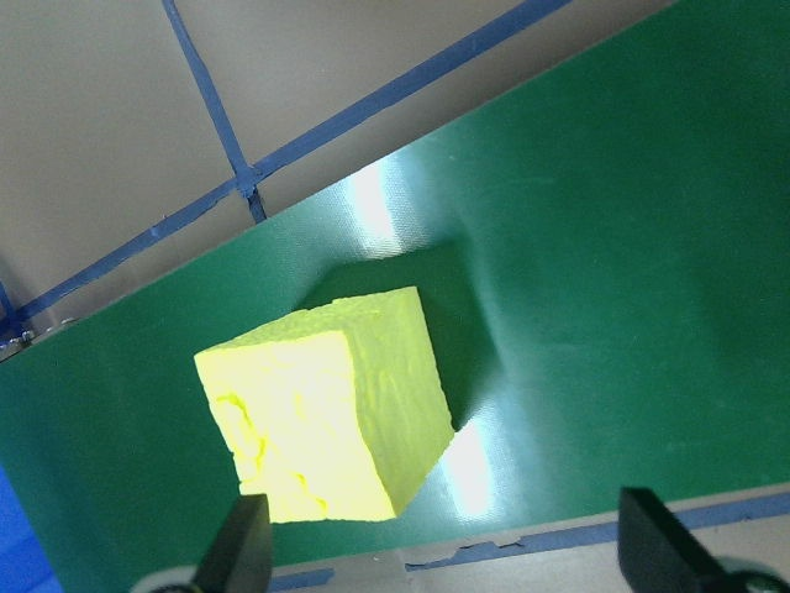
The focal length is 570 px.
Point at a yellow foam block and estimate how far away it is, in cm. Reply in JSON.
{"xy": [327, 402], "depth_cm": 17.4}
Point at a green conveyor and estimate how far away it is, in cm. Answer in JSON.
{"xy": [588, 231], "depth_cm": 19.2}
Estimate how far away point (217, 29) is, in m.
0.307
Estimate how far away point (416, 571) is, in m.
0.335
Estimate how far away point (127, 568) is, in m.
0.322
